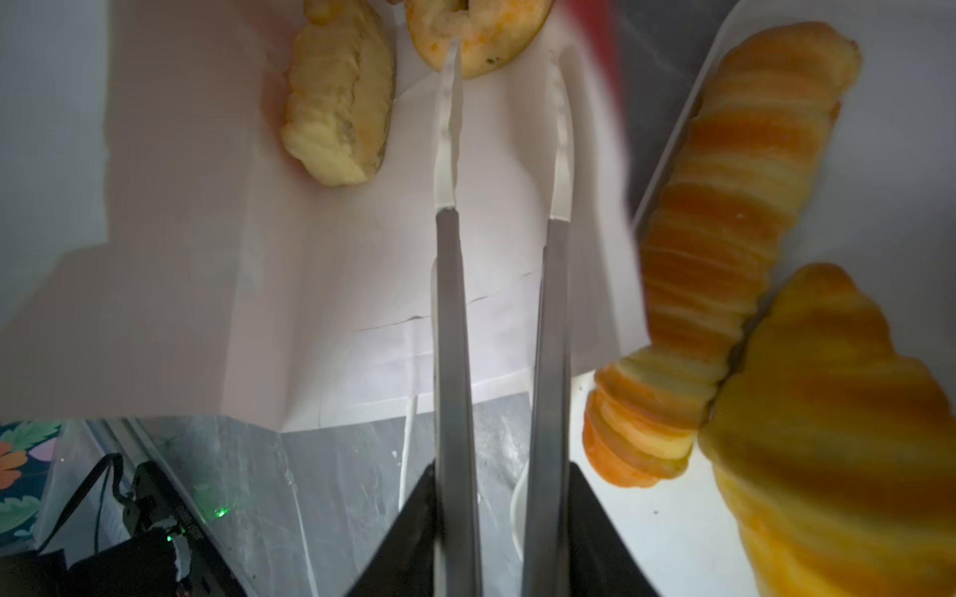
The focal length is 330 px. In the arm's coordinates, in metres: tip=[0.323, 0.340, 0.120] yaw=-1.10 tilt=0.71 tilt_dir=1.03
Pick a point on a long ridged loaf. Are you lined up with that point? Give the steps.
Long ridged loaf: at (725, 233)
Going straight down, the gripper lands at: (496, 479)
Offset right in the image ≈ 0.071 m
Offset up in the image ≈ 0.076 m
Image right, in the arm's axes = (cos(yaw), sin(yaw)) = (cos(-1.10), sin(-1.10)) = (0.454, -0.891)
Image up, in the arm's axes = (-sin(yaw), cos(yaw)) = (0.891, 0.454)
Move = offset right × image right + offset up × image up = 0.071 × (0.454, -0.891) + 0.076 × (0.891, 0.454) = (0.100, -0.029) m
New position = tip + move = (0.323, 0.340) + (0.100, -0.029) = (0.423, 0.311) m
Length of the move = √(0.100² + (-0.029)²) = 0.104 m
Lined up (within 0.02 m)? 0.104 ≥ 0.02, so no
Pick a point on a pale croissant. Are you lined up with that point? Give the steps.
Pale croissant: at (339, 103)
Going straight down, the gripper lands at: (496, 479)
Offset right in the image ≈ -0.112 m
Offset up in the image ≈ 0.159 m
Image right, in the arm's axes = (cos(yaw), sin(yaw)) = (cos(-1.10), sin(-1.10)) = (0.454, -0.891)
Image up, in the arm's axes = (-sin(yaw), cos(yaw)) = (0.891, 0.454)
Move = offset right × image right + offset up × image up = -0.112 × (0.454, -0.891) + 0.159 × (0.891, 0.454) = (0.091, 0.172) m
New position = tip + move = (0.323, 0.340) + (0.091, 0.172) = (0.414, 0.512) m
Length of the move = √(0.091² + 0.172²) = 0.195 m
Lined up (within 0.02 m)? 0.195 ≥ 0.02, so no
